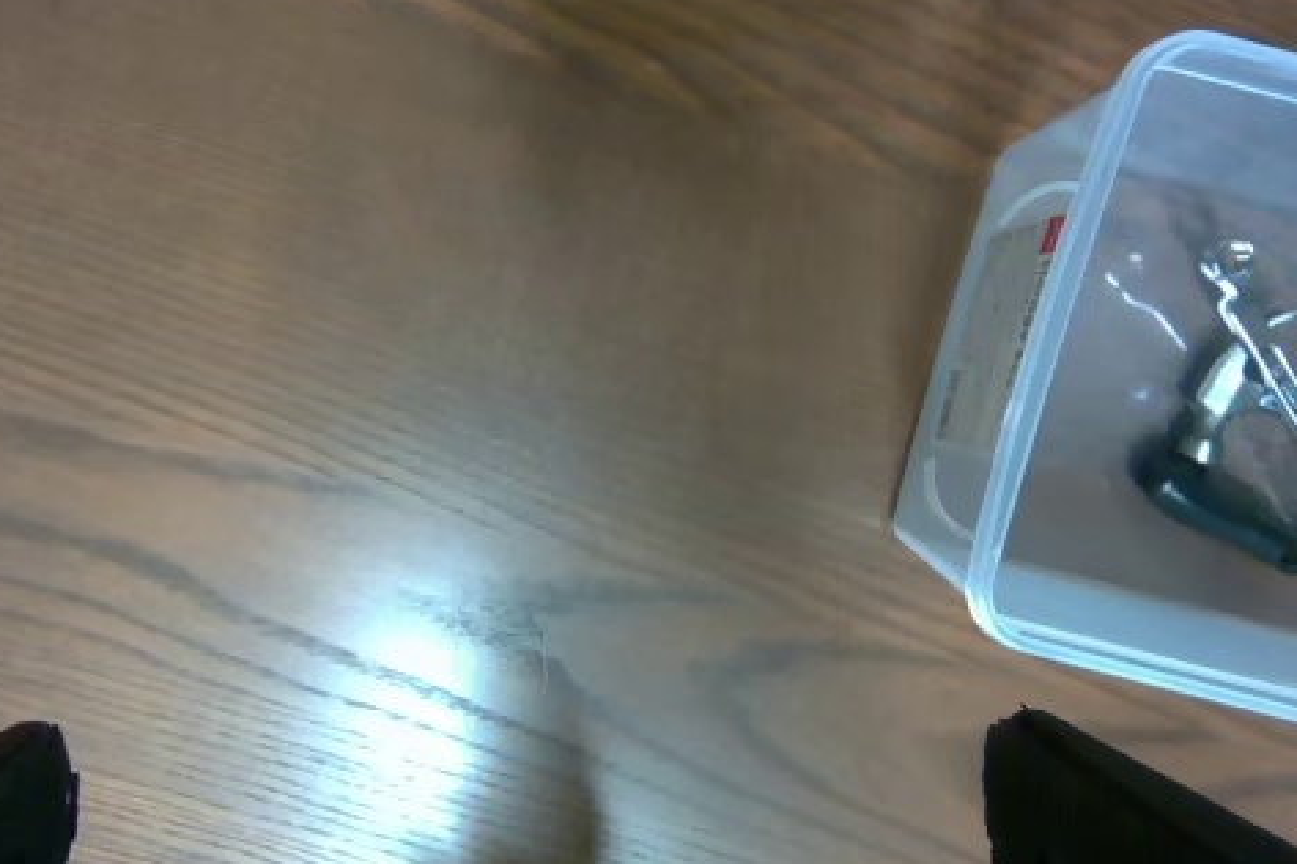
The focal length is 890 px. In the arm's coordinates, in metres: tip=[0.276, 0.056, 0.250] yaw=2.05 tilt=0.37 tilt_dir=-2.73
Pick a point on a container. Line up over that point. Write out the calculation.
Container: at (1249, 141)
Where the gripper would land: (537, 471)
Offset right in the picture ≈ 0.241 m
Offset up in the picture ≈ 0.121 m
Picture right, in the arm's axes = (cos(yaw), sin(yaw)) = (cos(2.05), sin(2.05)) = (-0.461, 0.887)
Picture up, in the arm's axes = (-sin(yaw), cos(yaw)) = (-0.887, -0.461)
Move = offset right × picture right + offset up × picture up = 0.241 × (-0.461, 0.887) + 0.121 × (-0.887, -0.461) = (-0.218, 0.158) m
Target = tip + move = (0.276, 0.056) + (-0.218, 0.158) = (0.058, 0.214) m
Length of the move = √((-0.218)² + 0.158²) = 0.269 m
Already lined up (within 0.02 m)? 0.269 ≥ 0.02, so no
